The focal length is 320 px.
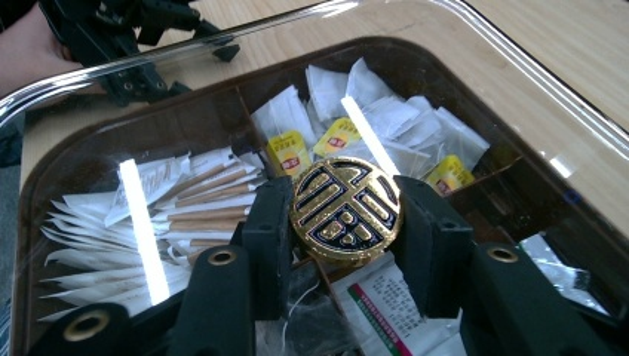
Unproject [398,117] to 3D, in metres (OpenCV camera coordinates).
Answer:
(0.051, -0.036, 0.196)

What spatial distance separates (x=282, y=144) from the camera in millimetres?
209

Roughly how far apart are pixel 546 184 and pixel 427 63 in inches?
4.13

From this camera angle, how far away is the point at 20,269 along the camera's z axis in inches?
5.74

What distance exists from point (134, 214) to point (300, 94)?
0.419 ft

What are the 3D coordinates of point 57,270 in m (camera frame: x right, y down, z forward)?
(-0.125, 0.045, 0.156)

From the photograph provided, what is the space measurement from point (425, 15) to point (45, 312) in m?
0.389

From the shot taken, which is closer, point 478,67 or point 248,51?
point 478,67

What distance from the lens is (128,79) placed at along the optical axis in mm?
225

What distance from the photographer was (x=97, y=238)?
165 millimetres

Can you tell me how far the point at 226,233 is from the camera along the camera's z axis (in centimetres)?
16.3

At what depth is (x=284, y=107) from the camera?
21.6 centimetres

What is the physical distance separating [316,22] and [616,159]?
290mm

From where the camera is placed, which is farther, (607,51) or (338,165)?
(607,51)

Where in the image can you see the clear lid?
[473,43]

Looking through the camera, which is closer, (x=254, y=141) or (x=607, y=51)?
(x=254, y=141)

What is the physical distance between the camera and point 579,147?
24.5 cm

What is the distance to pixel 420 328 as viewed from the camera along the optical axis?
14.0 cm
